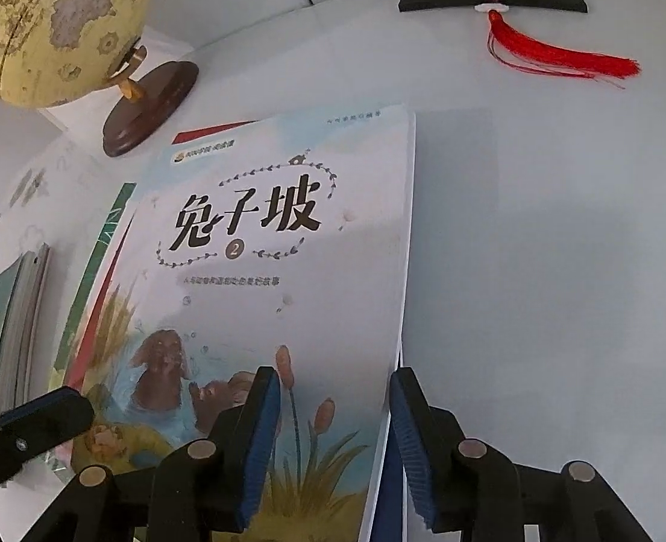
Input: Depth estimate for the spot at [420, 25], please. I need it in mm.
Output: It's roughly 236 millimeters from the lens.
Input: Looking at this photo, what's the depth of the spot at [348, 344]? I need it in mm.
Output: 126 millimeters, roughly.
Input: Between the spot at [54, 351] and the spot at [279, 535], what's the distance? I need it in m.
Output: That's roughly 0.257 meters.
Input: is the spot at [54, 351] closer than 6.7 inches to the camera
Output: No.
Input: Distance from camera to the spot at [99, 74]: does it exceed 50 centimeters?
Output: No.
